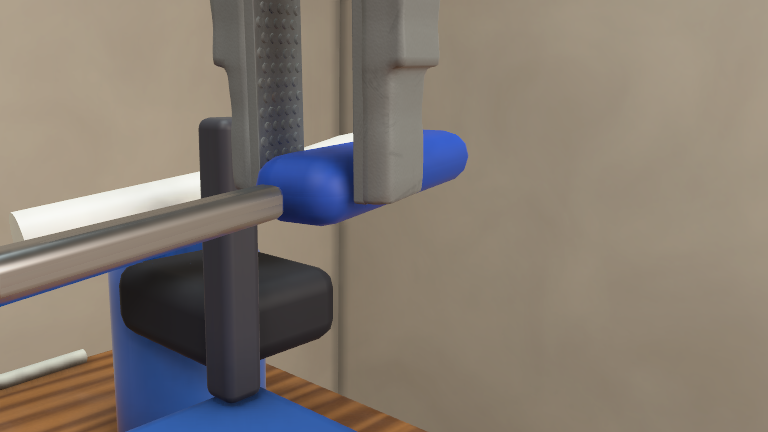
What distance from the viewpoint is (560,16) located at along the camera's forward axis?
4.627 feet

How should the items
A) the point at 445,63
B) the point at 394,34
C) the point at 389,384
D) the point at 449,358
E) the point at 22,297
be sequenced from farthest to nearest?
the point at 389,384 > the point at 449,358 > the point at 445,63 > the point at 394,34 > the point at 22,297

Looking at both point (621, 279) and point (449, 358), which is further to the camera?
point (449, 358)

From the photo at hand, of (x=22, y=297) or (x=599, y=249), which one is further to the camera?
(x=599, y=249)

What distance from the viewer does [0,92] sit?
3.982ft

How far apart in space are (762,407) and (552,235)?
509mm

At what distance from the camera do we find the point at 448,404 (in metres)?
1.74

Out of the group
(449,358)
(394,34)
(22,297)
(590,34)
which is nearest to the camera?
(22,297)

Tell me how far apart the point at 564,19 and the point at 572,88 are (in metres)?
0.14

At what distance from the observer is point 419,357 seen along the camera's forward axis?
5.863 ft

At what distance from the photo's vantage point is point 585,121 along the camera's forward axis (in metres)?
1.40

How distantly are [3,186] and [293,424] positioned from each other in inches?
43.32

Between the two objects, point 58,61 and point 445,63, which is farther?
point 445,63

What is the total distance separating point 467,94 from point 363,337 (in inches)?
29.56

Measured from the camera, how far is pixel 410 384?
5.973ft

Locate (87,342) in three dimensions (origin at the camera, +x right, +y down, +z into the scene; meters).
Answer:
(-0.611, 0.261, 1.401)

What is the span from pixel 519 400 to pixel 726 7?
3.086 ft

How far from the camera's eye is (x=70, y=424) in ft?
1.71

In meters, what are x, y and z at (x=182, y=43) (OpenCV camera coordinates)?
(-0.437, -0.374, 1.474)

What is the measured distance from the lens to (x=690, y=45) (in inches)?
49.33

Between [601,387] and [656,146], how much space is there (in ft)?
1.72

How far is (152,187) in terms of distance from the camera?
1.327ft

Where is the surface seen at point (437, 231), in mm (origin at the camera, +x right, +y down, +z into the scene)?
(133, 39, 1694)
